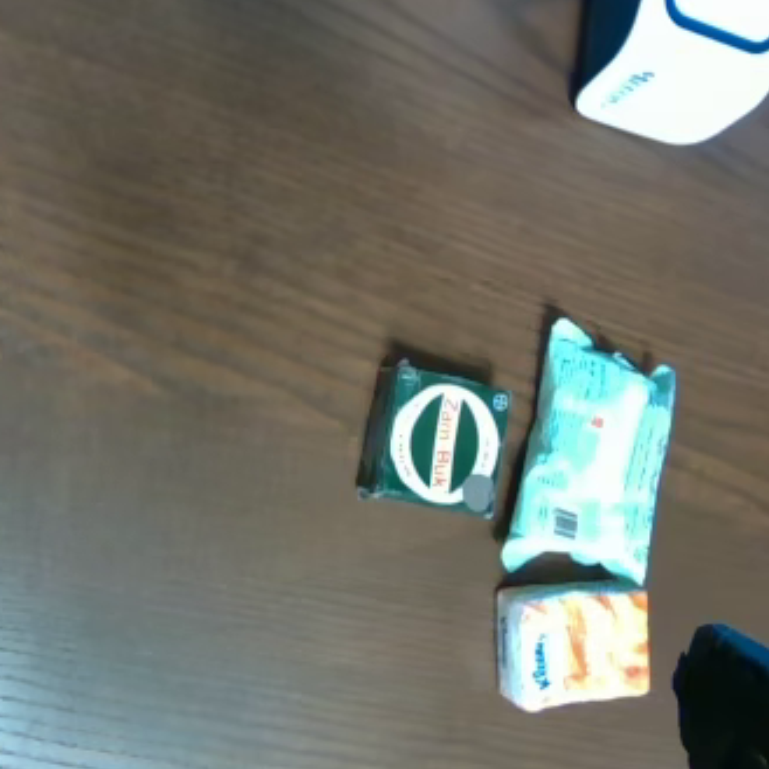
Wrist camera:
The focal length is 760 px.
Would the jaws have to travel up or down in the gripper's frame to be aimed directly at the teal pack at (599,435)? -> down
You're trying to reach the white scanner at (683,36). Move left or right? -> right
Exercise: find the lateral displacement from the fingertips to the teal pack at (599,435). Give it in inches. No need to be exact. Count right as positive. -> 6
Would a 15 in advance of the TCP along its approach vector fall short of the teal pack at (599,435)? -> no
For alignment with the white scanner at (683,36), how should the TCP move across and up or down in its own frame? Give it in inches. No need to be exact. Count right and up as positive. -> (7, 3)
